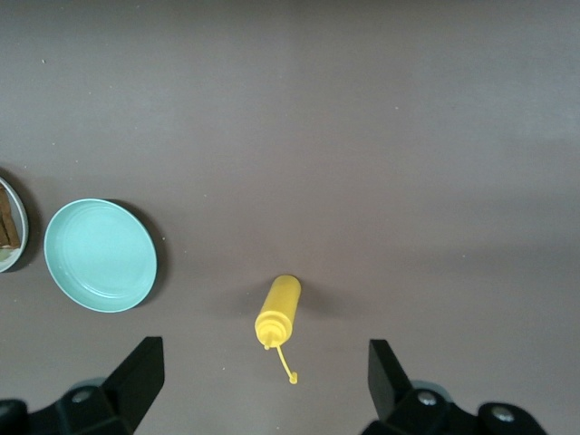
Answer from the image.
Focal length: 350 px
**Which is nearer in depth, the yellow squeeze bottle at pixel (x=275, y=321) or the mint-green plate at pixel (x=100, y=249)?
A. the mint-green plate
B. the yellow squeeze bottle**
B

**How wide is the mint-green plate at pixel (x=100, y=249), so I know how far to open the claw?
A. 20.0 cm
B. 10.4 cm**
A

